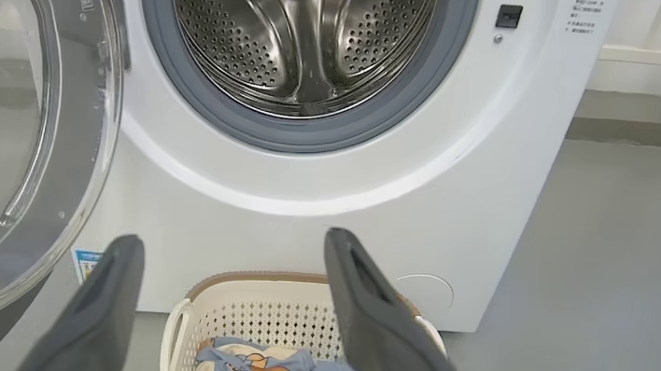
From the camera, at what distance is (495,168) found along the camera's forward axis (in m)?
0.544

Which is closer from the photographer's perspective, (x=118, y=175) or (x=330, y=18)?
(x=118, y=175)

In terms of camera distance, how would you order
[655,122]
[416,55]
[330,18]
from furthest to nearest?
[655,122] → [330,18] → [416,55]

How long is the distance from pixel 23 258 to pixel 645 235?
1.120 metres

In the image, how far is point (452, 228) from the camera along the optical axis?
0.589 m

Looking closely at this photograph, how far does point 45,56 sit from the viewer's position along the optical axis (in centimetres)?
31.0

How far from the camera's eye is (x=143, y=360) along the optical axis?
1.942ft

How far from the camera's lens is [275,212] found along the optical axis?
55.5 cm

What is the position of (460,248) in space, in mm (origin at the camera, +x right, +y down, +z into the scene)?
(158, 77, 608)

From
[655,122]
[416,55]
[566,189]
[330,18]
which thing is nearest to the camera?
[416,55]

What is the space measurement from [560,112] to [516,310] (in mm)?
388

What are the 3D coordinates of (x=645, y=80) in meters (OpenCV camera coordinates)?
(0.987, -0.334, 1.598)

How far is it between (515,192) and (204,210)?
0.358 m

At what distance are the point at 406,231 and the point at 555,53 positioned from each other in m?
0.247

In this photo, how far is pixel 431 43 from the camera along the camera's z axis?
48.1cm

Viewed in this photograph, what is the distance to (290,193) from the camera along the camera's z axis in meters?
0.559

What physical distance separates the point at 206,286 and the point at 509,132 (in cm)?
38.1

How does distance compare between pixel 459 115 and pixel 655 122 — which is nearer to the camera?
pixel 459 115

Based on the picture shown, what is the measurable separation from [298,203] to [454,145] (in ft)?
0.615

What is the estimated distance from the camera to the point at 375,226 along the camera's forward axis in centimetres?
57.8

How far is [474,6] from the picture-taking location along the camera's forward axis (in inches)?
18.04

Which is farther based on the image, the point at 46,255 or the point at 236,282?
the point at 236,282

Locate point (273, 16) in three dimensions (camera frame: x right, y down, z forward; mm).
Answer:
(-93, -282, 754)
